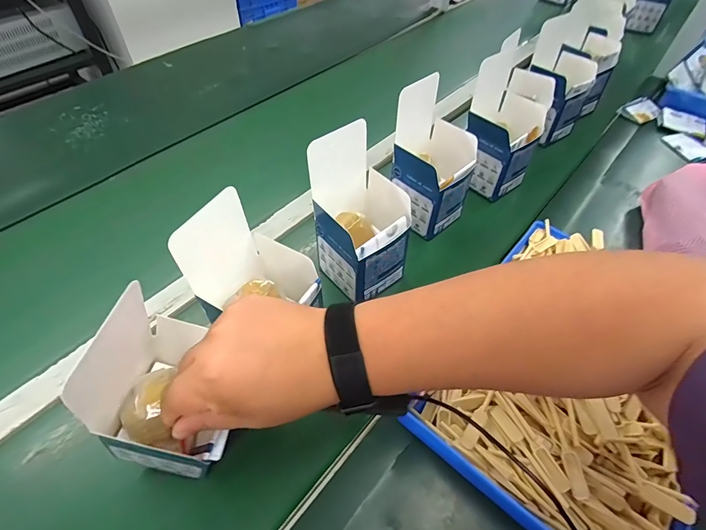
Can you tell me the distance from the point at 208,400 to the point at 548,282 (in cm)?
21.5

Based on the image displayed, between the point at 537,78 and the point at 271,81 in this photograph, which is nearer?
the point at 537,78

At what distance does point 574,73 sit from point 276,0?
1.987m

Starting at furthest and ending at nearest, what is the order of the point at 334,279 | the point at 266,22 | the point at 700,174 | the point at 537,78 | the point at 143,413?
the point at 266,22
the point at 537,78
the point at 700,174
the point at 334,279
the point at 143,413

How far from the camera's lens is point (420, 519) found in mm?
333

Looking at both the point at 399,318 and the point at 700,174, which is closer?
the point at 399,318

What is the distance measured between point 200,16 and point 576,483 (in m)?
2.309

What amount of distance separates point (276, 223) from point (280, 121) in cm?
38.7

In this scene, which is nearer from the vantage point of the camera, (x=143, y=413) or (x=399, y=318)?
(x=399, y=318)

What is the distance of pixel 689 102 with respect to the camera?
70.6 centimetres

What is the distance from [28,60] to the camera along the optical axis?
1.541m

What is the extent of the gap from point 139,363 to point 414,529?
27.4 centimetres

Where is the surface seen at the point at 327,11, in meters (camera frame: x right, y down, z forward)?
(-0.075, -0.733, 1.103)

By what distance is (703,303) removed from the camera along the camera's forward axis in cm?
19.8

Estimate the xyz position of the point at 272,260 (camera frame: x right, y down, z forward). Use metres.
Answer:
(-0.083, -0.004, 0.394)

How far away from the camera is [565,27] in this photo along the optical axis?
64.1 cm

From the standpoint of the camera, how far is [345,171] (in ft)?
1.398

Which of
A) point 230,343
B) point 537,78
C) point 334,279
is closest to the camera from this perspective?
point 230,343

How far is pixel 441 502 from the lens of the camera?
339 millimetres

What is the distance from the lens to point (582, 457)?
31.9 centimetres

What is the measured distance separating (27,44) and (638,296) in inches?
84.05

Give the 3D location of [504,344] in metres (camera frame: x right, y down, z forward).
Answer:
(0.091, 0.048, 0.229)

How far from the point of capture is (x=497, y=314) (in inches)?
9.04
